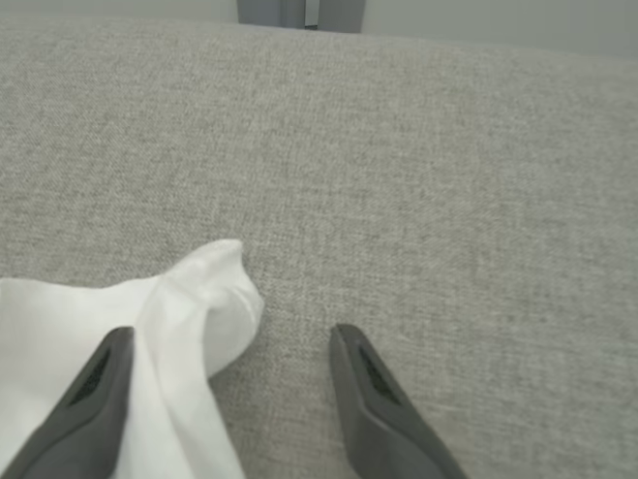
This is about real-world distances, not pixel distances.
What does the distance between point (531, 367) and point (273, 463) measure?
6.0 cm

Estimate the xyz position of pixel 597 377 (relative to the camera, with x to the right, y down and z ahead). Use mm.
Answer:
(59, 30, 111)

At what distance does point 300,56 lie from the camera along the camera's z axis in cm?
18.2

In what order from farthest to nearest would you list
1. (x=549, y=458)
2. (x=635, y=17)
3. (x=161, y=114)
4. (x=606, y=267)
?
1. (x=635, y=17)
2. (x=161, y=114)
3. (x=606, y=267)
4. (x=549, y=458)

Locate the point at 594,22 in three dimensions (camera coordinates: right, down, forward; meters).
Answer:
(0.214, -0.169, 0.439)

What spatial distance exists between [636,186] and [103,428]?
5.93 inches

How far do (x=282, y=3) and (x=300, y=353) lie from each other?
415mm

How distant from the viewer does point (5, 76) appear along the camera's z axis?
0.17m

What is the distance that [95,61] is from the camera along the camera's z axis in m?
0.18

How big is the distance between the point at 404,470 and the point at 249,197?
88 millimetres

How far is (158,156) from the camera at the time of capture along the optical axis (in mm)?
147

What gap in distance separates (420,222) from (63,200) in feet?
0.34

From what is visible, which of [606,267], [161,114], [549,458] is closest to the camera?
[549,458]

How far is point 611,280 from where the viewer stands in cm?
12.8

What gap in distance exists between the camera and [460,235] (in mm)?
135

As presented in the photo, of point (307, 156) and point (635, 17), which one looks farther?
point (635, 17)

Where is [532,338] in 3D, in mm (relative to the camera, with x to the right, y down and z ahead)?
(47, 23, 116)

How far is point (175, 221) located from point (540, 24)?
418mm

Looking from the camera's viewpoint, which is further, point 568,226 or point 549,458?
point 568,226

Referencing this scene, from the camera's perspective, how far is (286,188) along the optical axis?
5.57 inches

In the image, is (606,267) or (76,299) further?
(606,267)

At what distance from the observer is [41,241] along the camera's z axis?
0.12m

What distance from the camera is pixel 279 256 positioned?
12.6cm
